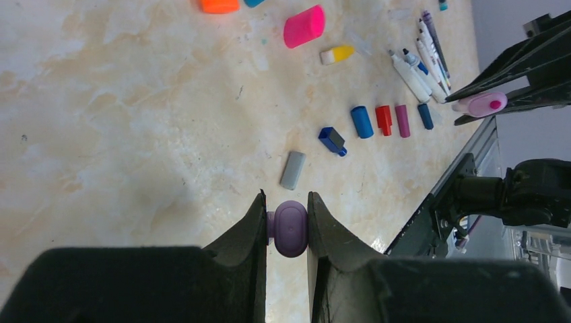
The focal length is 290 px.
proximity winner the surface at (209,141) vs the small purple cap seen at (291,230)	The small purple cap seen at (291,230).
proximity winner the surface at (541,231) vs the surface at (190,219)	The surface at (190,219).
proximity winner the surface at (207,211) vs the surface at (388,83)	The surface at (207,211).
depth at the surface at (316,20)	0.22 meters.
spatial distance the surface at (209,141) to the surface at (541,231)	0.90 meters.
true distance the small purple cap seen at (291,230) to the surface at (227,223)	0.09 meters.
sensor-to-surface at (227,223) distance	0.20 meters.
